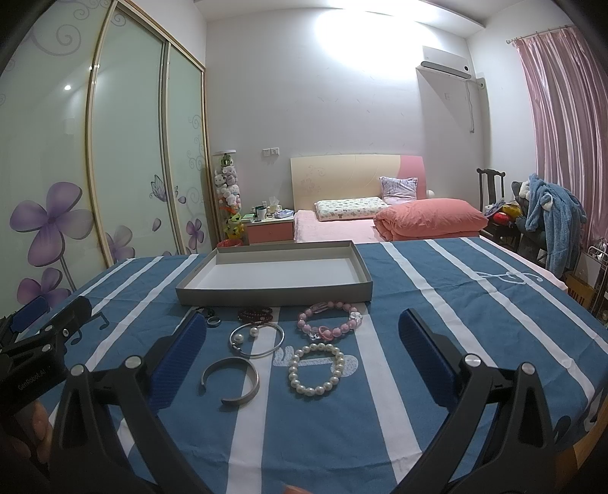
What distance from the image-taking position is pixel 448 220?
119.9cm

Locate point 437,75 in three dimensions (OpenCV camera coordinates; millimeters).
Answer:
(1663, -2137, 1922)

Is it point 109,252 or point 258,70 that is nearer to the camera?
point 109,252

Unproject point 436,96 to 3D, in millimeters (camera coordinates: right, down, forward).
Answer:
(1605, -1820, 2029)

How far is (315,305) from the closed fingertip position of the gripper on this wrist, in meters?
0.214

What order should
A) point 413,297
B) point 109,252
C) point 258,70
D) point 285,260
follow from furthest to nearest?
1. point 258,70
2. point 109,252
3. point 285,260
4. point 413,297

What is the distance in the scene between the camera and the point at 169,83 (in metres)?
1.298

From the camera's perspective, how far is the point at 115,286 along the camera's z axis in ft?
1.422

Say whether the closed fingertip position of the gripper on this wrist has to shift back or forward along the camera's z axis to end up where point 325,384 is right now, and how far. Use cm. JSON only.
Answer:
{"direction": "forward", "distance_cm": 7.3}

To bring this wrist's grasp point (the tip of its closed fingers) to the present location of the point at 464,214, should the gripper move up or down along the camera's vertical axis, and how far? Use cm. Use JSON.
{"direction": "up", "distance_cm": 24.1}

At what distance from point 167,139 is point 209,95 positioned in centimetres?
107.2

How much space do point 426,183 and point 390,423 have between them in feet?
8.990

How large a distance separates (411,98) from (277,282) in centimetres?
272.8

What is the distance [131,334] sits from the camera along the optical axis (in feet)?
0.907

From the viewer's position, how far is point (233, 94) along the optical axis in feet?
6.659

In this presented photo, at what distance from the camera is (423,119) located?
213.5 cm

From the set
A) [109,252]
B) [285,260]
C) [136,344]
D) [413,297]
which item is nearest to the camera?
[136,344]

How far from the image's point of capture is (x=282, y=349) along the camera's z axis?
265mm

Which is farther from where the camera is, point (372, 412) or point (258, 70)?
point (258, 70)

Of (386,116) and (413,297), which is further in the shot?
(386,116)

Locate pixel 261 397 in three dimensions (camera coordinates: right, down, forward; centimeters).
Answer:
(-4.1, 14.9, 19.7)

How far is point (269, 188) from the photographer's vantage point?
237.7cm

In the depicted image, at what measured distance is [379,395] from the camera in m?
0.186

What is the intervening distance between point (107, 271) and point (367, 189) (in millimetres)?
2292

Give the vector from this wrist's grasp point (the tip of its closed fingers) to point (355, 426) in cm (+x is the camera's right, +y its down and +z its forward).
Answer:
(4.5, 12.1, 2.8)

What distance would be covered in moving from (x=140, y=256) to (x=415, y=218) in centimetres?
165.9

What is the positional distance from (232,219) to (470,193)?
2899 millimetres
